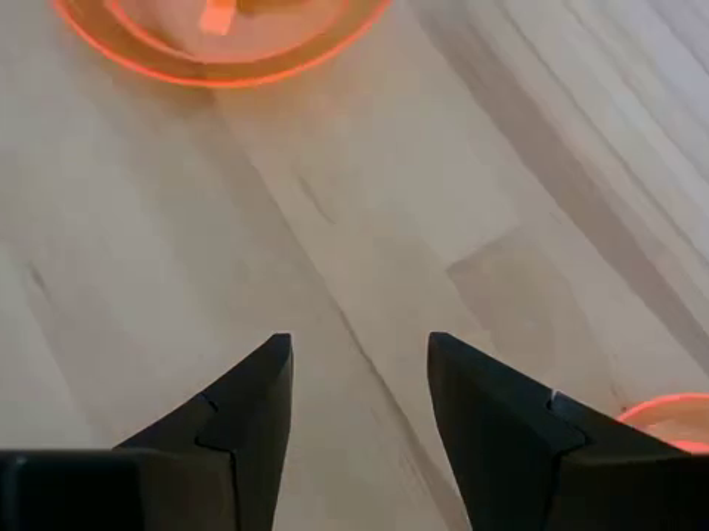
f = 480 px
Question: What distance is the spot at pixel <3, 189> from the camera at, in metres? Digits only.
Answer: 0.160

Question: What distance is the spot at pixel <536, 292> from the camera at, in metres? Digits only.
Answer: 0.204

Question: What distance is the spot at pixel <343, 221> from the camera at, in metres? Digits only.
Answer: 0.190

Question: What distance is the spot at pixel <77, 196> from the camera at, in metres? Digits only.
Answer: 0.166

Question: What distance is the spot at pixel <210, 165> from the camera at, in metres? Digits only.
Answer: 0.183

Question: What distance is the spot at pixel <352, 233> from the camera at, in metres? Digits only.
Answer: 0.189

